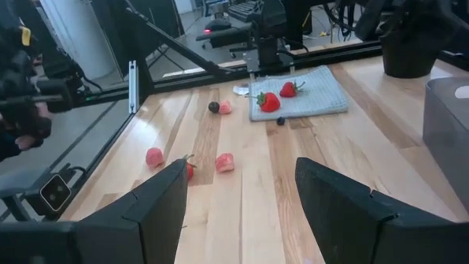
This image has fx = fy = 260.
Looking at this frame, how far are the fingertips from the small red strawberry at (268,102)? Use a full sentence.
The distance from the fingertips to the small red strawberry at (268,102) is 0.396 meters.
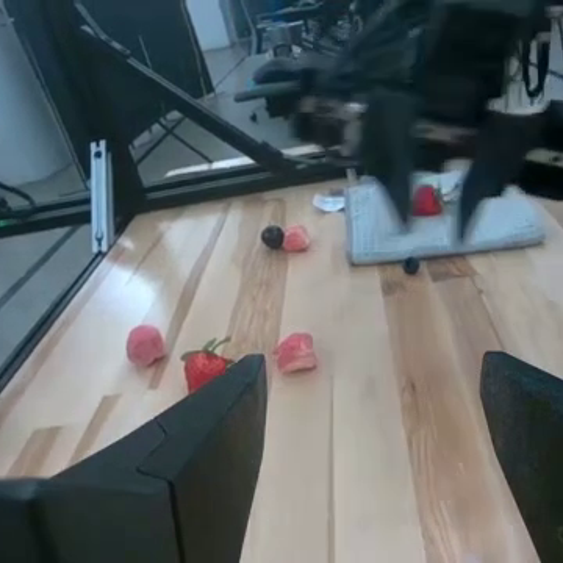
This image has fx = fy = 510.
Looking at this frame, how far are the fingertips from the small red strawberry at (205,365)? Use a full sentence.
The distance from the fingertips to the small red strawberry at (205,365) is 0.265 meters.
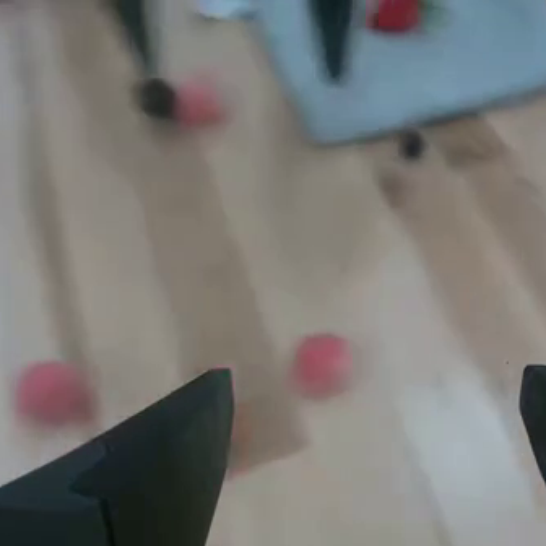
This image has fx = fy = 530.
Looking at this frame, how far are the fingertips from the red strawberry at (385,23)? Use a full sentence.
The distance from the fingertips to the red strawberry at (385,23) is 0.302 meters.
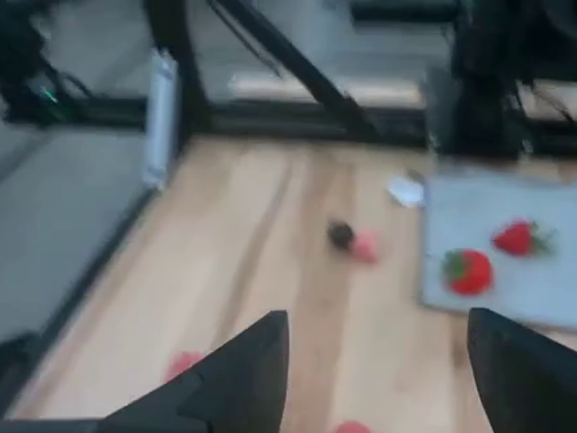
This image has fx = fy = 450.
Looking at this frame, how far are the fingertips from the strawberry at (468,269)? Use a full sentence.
The distance from the fingertips to the strawberry at (468,269) is 0.275 meters.
